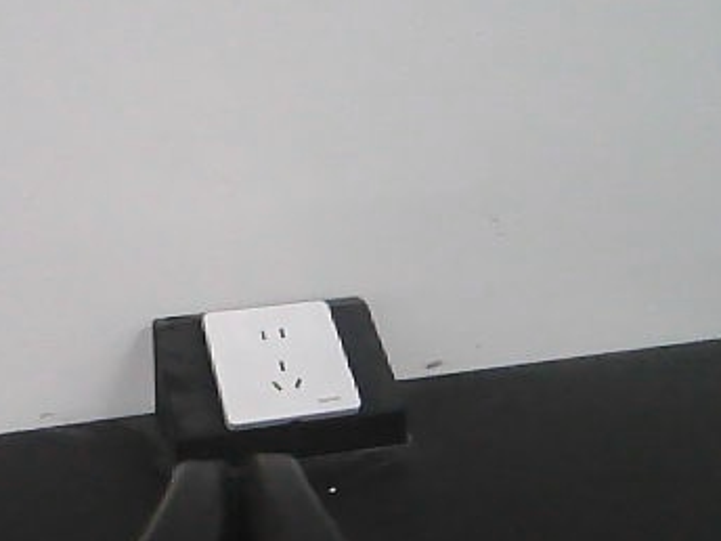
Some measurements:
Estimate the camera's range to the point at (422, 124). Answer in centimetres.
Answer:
I'd estimate 69.0cm.
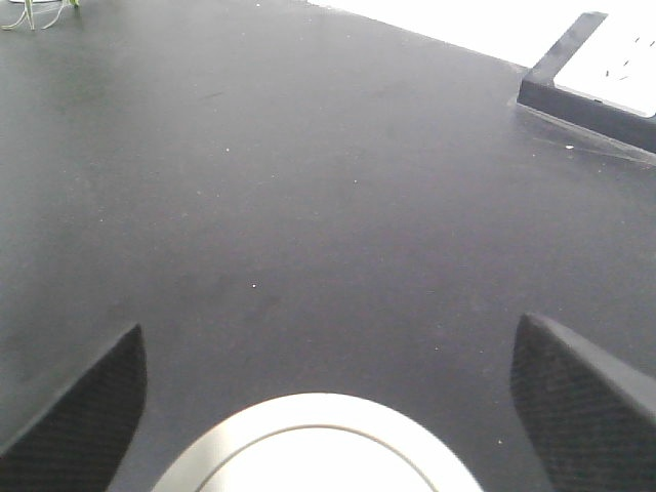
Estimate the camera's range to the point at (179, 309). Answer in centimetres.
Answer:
I'd estimate 26.8cm.
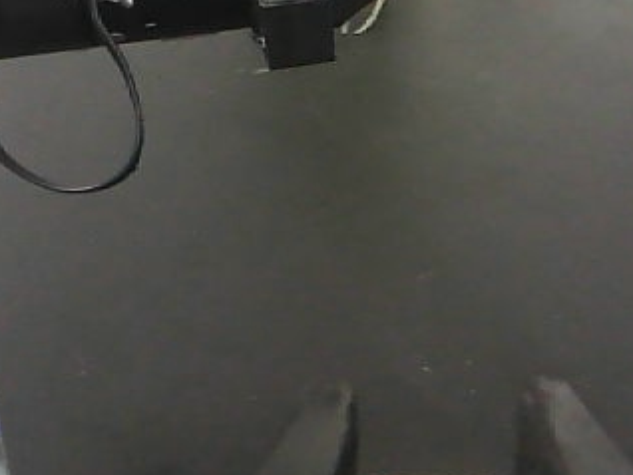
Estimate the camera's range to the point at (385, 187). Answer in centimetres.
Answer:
I'd estimate 67.9cm.
